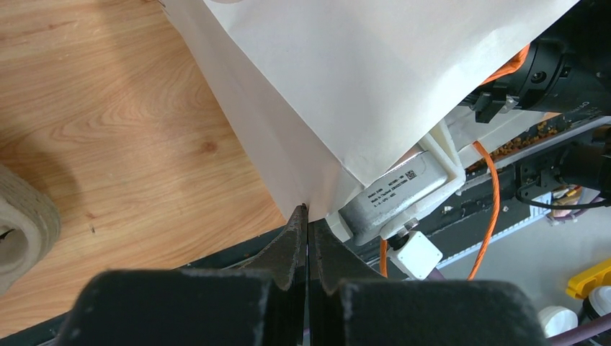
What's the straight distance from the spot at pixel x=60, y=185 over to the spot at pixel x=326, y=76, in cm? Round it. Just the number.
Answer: 30
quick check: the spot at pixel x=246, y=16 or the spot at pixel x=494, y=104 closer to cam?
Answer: spot at pixel x=246, y=16
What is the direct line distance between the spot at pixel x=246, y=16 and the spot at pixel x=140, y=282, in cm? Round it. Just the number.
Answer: 11
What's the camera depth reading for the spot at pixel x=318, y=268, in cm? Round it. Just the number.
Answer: 8
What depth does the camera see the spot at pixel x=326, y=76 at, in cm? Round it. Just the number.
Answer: 11
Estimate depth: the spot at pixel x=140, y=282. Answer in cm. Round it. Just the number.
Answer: 3
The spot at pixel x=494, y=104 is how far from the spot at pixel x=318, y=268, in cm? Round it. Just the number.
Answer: 13
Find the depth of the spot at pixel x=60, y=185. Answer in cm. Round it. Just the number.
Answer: 29
